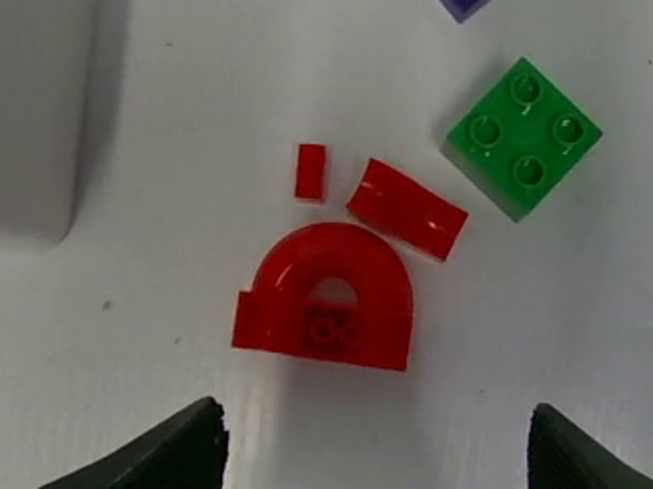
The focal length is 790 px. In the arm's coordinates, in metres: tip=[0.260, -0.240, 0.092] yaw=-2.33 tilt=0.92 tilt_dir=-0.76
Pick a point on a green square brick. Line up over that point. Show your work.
Green square brick: at (519, 141)
Going straight down, the gripper lands at: (383, 395)
Gap right in the picture ≈ 0.037 m
Gap up in the picture ≈ 0.071 m
Picture right, in the arm's axes = (cos(yaw), sin(yaw)) = (cos(-2.33), sin(-2.33)) = (-0.688, -0.725)
Picture up, in the arm's axes = (-sin(yaw), cos(yaw)) = (0.725, -0.688)
Move = gap right * picture right + gap up * picture up = 0.037 * (-0.688, -0.725) + 0.071 * (0.725, -0.688) = (0.026, -0.076) m
New position = tip + move = (0.260, -0.240) + (0.026, -0.076) = (0.286, -0.316) m
Length of the move = sqrt(0.026^2 + (-0.076)^2) = 0.080 m
Lined up before the move (within 0.02 m)? 0.080 >= 0.02, so no
